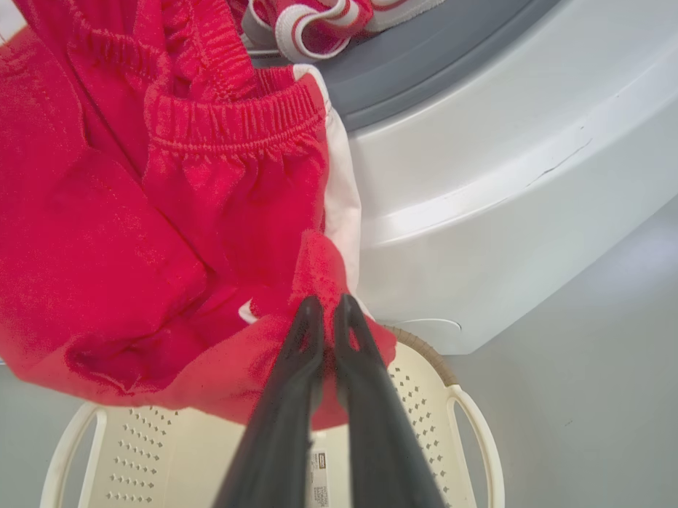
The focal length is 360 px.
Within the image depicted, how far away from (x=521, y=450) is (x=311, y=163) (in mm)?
465

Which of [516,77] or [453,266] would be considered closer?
[516,77]

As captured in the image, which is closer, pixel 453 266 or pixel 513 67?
pixel 513 67

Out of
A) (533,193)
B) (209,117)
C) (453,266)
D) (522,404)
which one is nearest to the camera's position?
(209,117)

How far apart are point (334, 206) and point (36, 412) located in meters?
0.41

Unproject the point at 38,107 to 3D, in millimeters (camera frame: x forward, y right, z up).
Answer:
(154, -135, 67)

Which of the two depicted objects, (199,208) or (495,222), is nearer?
(199,208)

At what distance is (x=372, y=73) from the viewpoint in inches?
6.86

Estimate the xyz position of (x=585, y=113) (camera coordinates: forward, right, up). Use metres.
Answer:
(0.195, 0.134, 0.077)

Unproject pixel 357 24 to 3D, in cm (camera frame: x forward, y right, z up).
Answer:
(18.5, 1.0, 11.8)

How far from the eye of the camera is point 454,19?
0.554 ft

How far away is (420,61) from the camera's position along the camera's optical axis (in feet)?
0.55

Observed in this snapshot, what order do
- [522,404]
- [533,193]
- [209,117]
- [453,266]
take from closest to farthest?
[209,117]
[533,193]
[453,266]
[522,404]

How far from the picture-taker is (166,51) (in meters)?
0.16

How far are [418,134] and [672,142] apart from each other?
14.4 cm

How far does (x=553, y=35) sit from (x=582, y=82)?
0.113 ft

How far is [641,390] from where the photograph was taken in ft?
1.70

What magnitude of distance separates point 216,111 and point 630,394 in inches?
26.15

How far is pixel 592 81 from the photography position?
0.18 m

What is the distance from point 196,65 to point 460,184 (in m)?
0.17

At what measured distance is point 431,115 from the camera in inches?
7.70

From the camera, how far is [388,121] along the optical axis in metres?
0.20

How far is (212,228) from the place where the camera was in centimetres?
17.7
